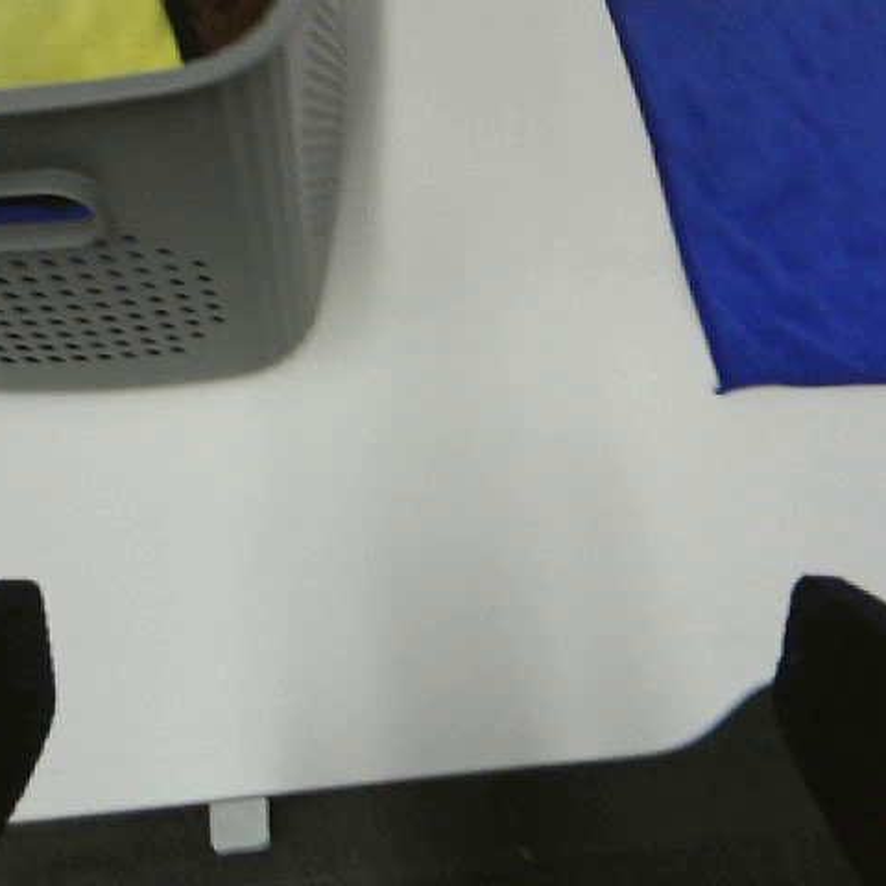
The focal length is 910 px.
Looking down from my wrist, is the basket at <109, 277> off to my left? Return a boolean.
True
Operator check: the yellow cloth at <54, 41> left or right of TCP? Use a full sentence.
Relative to the end effector, the yellow cloth at <54, 41> falls on the left.
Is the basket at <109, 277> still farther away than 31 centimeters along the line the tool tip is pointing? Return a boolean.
False
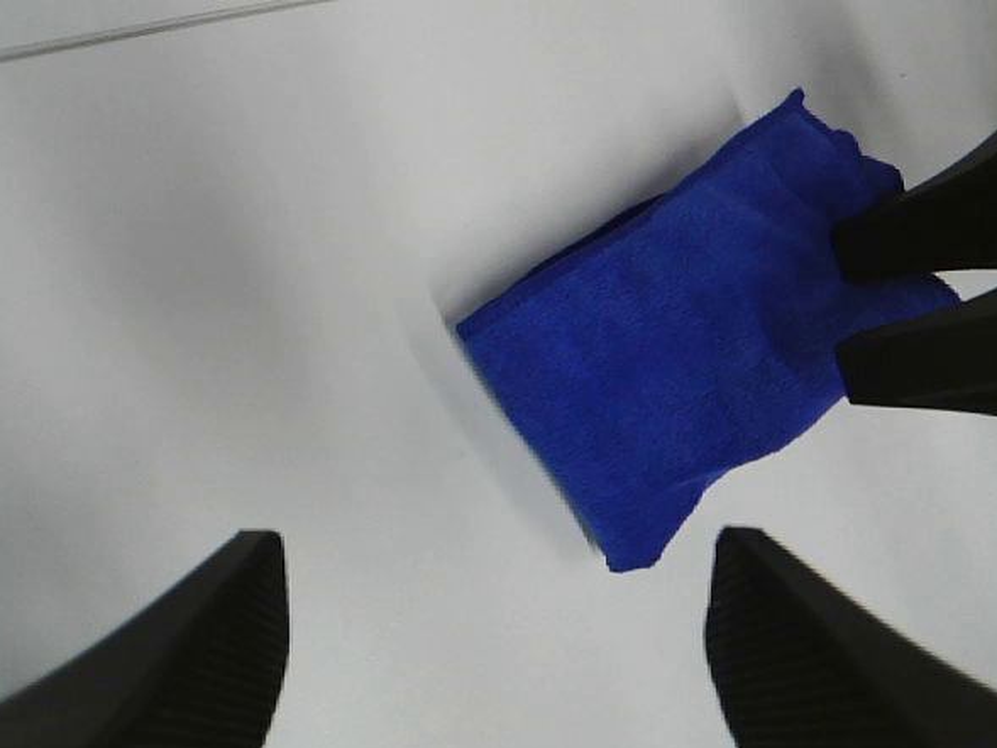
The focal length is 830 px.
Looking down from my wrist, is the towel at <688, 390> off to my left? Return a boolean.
False
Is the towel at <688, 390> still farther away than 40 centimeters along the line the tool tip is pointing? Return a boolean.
False
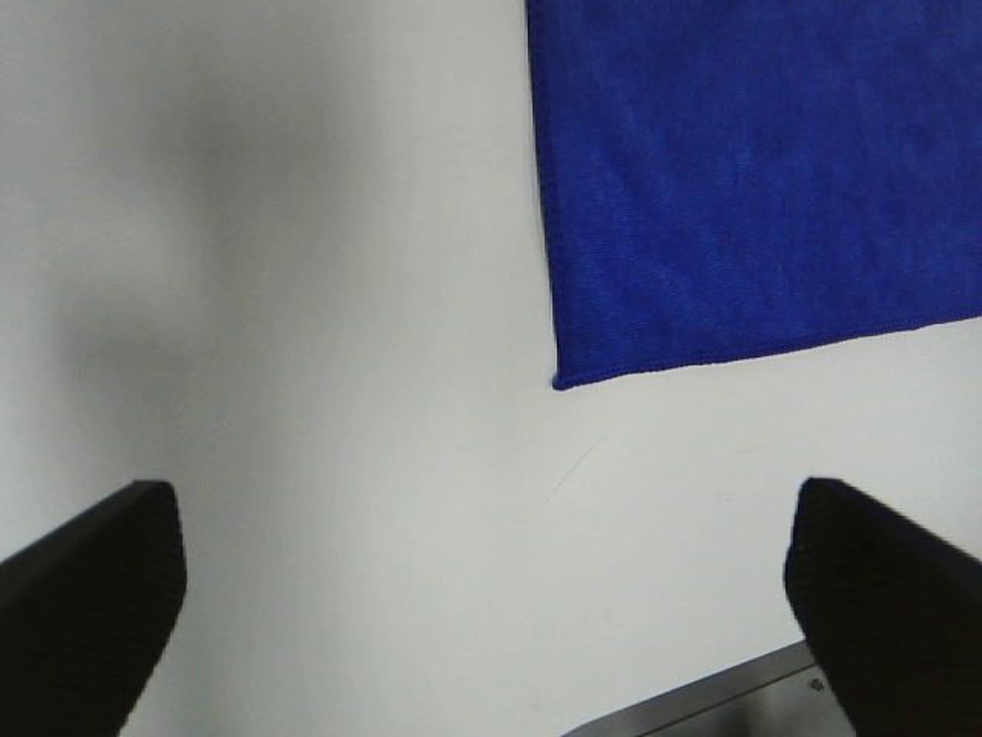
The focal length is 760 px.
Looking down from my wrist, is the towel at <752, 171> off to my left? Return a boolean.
False
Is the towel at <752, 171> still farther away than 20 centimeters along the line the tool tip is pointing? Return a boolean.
False
